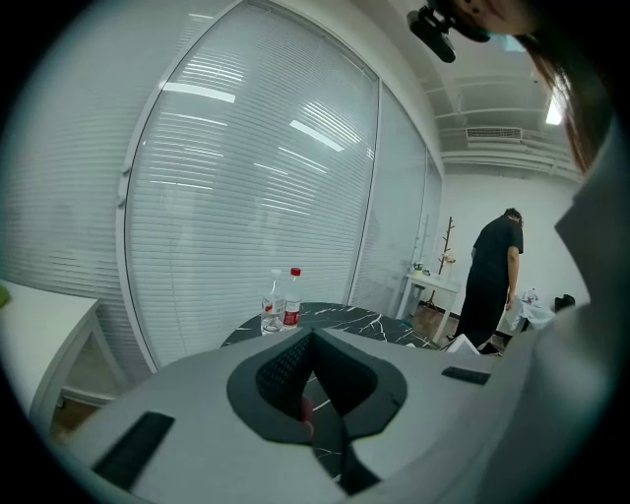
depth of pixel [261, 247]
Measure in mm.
roughly 566mm

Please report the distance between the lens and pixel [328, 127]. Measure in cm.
roughly 59.4cm

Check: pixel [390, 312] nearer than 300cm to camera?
yes

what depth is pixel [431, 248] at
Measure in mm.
roughly 2073mm

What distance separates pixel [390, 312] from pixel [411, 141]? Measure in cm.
roughly 184.2cm

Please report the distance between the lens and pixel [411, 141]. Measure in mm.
roughly 1103mm

